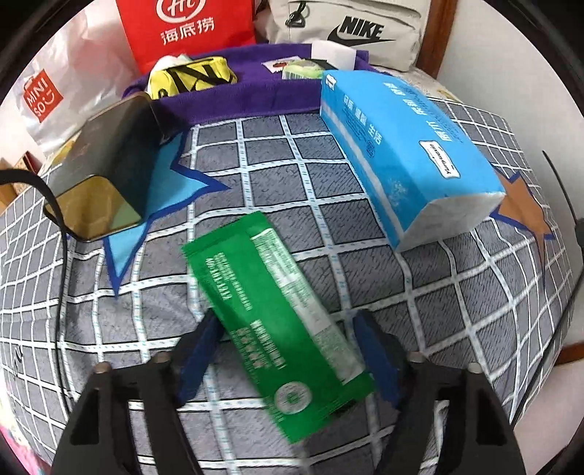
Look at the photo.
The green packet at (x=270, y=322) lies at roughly 11.2 centimetres from the camera.
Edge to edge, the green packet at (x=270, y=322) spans 5.0 centimetres.
